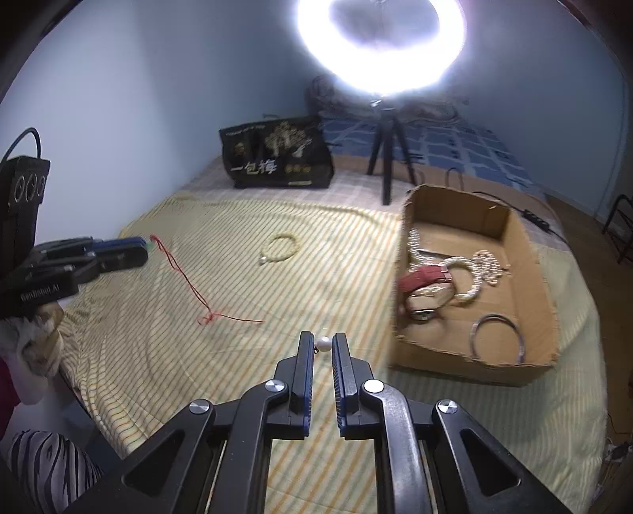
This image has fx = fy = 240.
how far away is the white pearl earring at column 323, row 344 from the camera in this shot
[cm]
12.4 centimeters
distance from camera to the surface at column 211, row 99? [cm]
55.6 centimeters
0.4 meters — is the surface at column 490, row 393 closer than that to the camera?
Yes
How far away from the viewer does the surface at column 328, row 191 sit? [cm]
45.8 centimeters
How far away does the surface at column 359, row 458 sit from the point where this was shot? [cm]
16.0 centimeters
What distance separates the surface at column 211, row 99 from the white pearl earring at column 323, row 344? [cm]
79.5 centimeters
